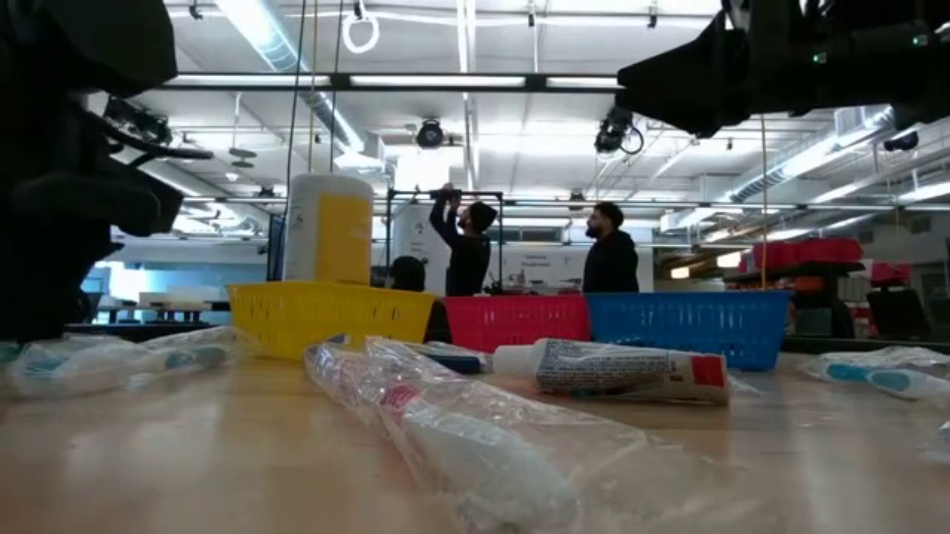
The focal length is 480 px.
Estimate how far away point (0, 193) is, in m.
0.242
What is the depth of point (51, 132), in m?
0.287
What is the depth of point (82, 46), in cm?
24.4
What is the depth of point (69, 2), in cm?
23.6
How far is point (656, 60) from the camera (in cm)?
35.8
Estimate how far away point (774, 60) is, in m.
0.291
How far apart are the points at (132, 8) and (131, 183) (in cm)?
9.5
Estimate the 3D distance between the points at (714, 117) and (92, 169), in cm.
49.1
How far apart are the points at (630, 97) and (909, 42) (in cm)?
18.6
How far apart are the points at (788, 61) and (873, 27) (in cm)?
10.9
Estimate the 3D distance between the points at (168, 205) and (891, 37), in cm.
51.8
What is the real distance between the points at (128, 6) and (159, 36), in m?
0.019
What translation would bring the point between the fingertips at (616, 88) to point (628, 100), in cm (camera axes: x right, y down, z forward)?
1.7, 0.2, 2.4
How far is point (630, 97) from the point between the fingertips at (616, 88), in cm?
3.0
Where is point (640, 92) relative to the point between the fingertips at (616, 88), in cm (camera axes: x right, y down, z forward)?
2.7, -0.4, 2.2
